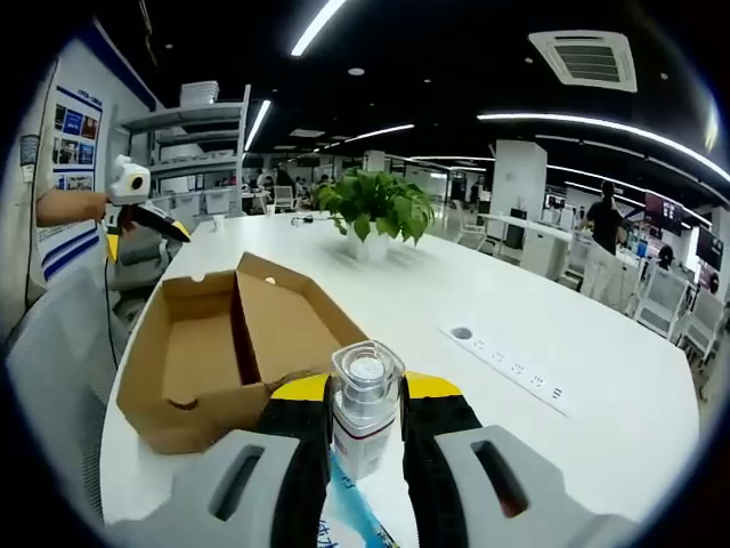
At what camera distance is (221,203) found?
2.024 meters

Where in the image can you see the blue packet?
(342, 520)

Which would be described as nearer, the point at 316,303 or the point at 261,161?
the point at 316,303

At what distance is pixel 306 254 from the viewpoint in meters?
0.803

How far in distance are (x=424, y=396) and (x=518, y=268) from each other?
0.903 m

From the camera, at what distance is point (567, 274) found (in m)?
2.098

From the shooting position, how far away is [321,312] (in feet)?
1.360

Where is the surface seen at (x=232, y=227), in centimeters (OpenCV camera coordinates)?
(-77.0, -23.9, 121.5)

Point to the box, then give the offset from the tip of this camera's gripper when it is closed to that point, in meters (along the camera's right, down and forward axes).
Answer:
[217, 343], offset (-0.253, 0.064, 0.195)

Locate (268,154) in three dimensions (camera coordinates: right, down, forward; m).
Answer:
(-2.585, -3.032, 5.482)

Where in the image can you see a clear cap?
(365, 412)

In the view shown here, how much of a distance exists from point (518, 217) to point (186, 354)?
554.3 centimetres

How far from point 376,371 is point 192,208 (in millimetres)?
2565

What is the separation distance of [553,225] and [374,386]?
5.490 m

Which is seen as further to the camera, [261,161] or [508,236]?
[261,161]

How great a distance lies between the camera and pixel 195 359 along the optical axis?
0.277 meters

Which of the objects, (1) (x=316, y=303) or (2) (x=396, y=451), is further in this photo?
(1) (x=316, y=303)

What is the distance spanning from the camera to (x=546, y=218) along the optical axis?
4.107 meters

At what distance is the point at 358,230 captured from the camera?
636mm

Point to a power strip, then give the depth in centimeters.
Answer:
(502, 363), 32.3 centimeters

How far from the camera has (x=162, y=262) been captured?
4.546 feet
